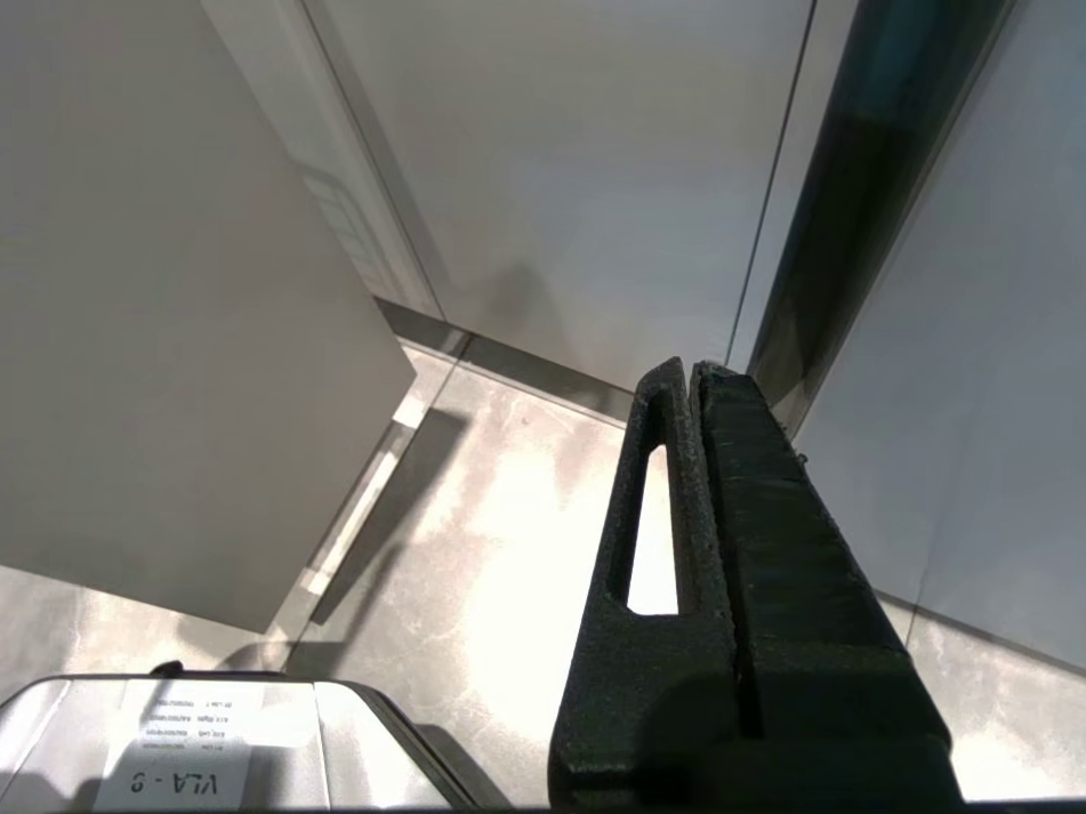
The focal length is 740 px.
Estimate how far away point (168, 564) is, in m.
0.52
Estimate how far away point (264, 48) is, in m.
0.51
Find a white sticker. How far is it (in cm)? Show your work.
Position in the image: (179, 751)
Endpoints: (110, 744), (252, 748)
Apparent size = √((252 - 110)² + (748 - 744)²) = 142 px
Physical size ≈ 9.8 cm
Depth = focal length · physical size / apparent size = 740 · 9.8 / 142 = 51.1 cm
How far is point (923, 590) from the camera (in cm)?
69.4
